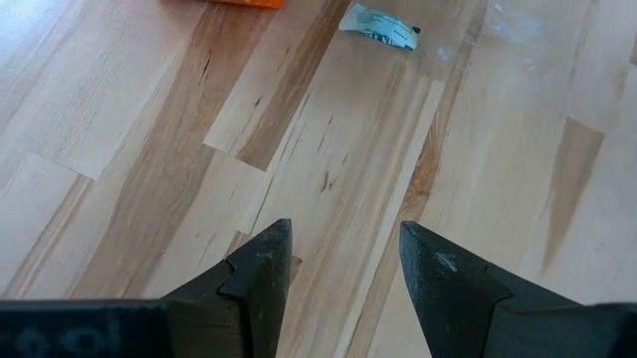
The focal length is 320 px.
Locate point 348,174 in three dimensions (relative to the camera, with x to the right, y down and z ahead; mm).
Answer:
(18, -5, 206)

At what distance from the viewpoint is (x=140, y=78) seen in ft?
0.670

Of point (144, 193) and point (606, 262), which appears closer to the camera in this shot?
point (144, 193)

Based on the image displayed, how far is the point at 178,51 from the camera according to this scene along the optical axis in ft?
0.691

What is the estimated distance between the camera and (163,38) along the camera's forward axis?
211mm

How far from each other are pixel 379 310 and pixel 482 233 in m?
0.084

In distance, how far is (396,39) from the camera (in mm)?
225

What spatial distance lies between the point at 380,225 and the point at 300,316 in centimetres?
7.3

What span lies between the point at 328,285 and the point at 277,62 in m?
0.149

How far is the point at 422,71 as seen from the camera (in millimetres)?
227

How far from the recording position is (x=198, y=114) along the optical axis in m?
0.203

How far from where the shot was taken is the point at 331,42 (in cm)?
22.4

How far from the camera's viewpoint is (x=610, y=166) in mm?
228

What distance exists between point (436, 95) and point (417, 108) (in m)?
0.018

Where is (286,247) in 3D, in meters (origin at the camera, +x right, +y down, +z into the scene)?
(-0.010, 0.019, 0.093)

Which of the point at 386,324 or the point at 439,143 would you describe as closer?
the point at 386,324

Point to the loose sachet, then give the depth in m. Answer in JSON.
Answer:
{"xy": [378, 28], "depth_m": 0.227}

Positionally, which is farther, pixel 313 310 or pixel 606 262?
pixel 606 262
